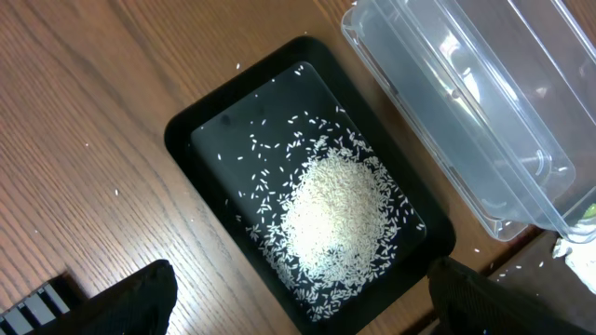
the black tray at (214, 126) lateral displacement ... 9.1 centimeters left.
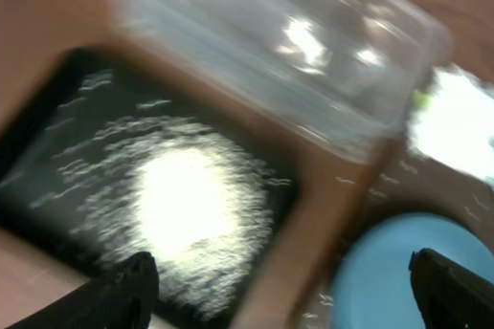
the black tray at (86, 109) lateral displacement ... 20.3 centimeters left.
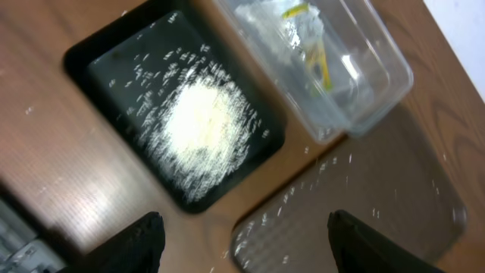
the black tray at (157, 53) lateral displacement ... 12.9 centimeters left.
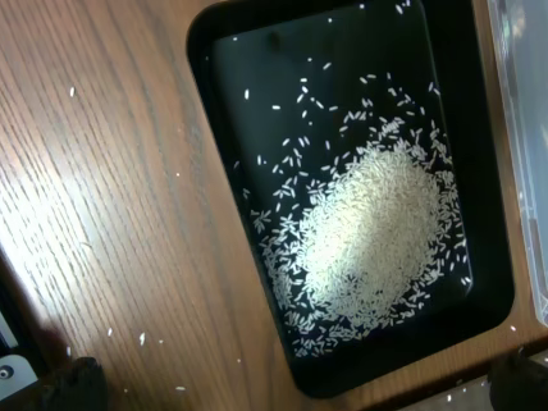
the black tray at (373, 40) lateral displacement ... 5.5 centimeters right.
